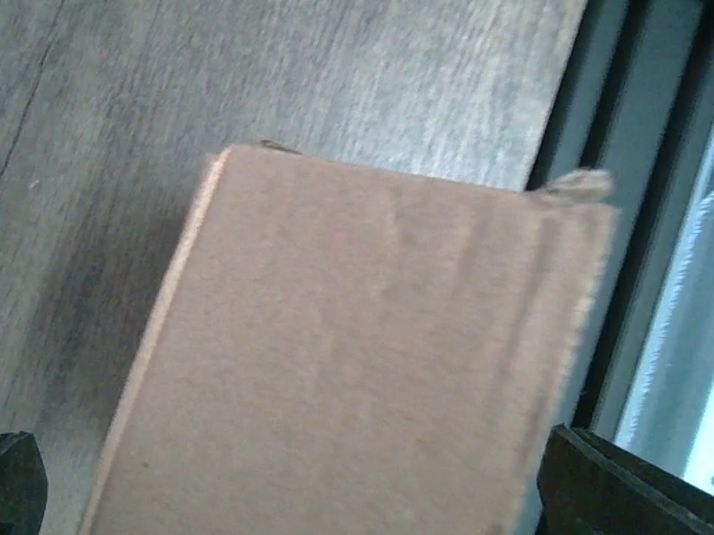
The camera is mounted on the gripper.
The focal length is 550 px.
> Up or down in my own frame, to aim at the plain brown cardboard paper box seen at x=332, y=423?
up
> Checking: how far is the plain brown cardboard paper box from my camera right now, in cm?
6.9
